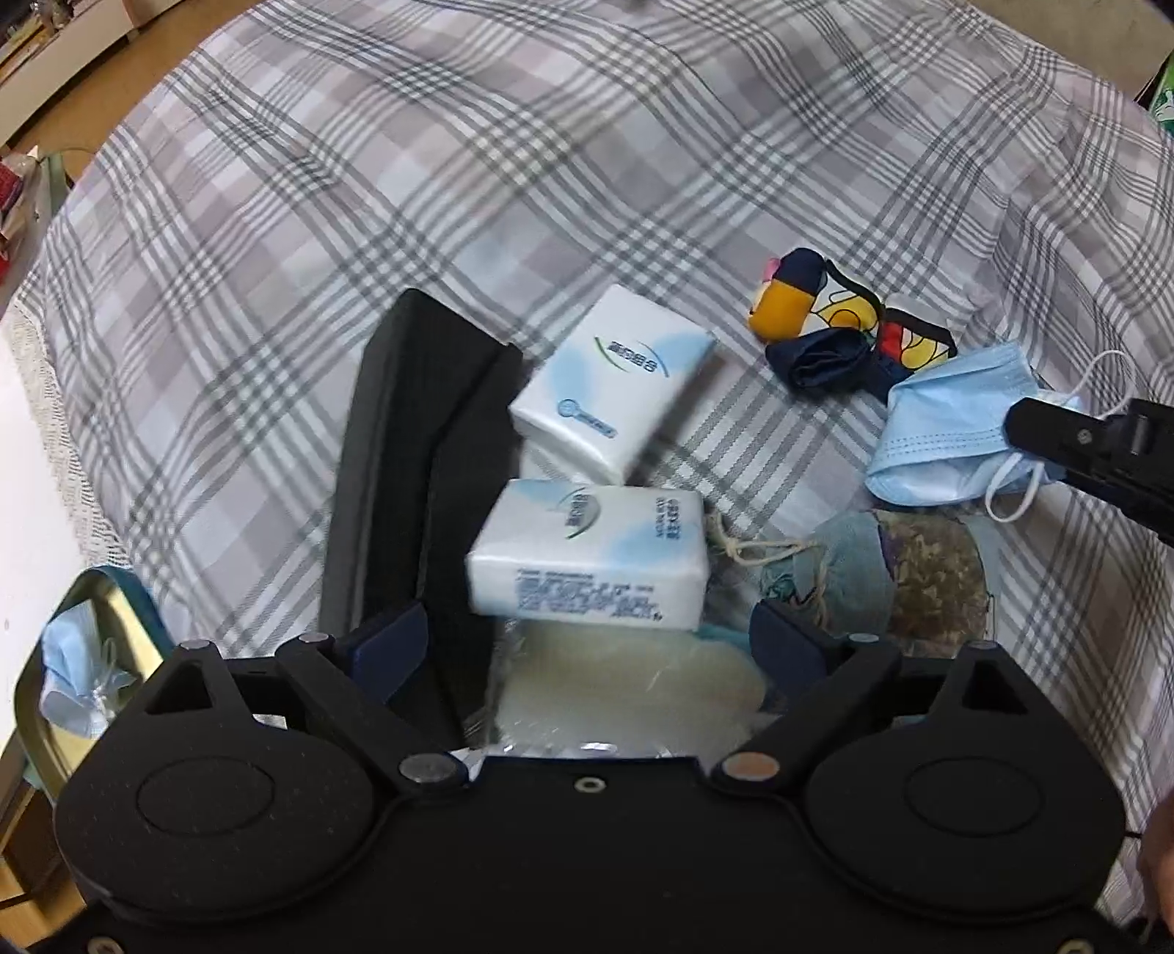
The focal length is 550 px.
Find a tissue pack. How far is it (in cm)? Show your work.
Location: (564, 551)
Endpoints: (473, 544), (706, 561)
Size in the image = sqrt((706 - 473)^2 + (561 - 544)^2) = 234 px
Real size: about 7.4 cm
Distance from the camera = focal length * real size / size in the image = 550 * 7.4 / 234 = 17.4 cm
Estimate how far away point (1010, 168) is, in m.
0.291
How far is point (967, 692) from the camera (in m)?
0.073
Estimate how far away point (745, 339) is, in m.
0.238
